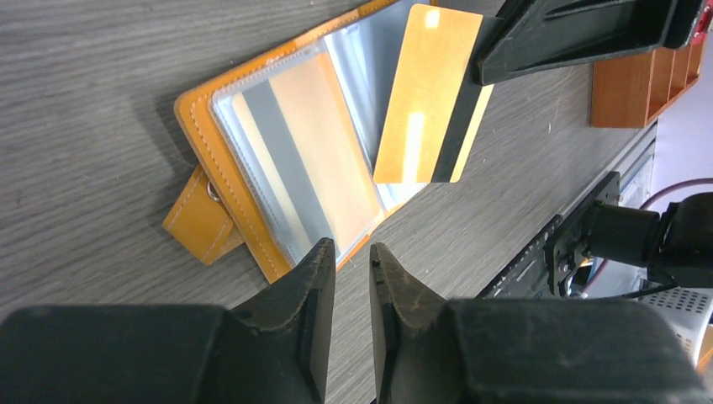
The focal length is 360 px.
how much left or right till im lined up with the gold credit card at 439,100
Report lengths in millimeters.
About 42 millimeters right, I think.
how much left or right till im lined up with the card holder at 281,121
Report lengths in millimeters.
About 27 millimeters left, I think.
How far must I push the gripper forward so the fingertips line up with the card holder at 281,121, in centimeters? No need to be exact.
3 centimeters or so.
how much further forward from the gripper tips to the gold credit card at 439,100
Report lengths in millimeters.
Estimated 66 millimeters.
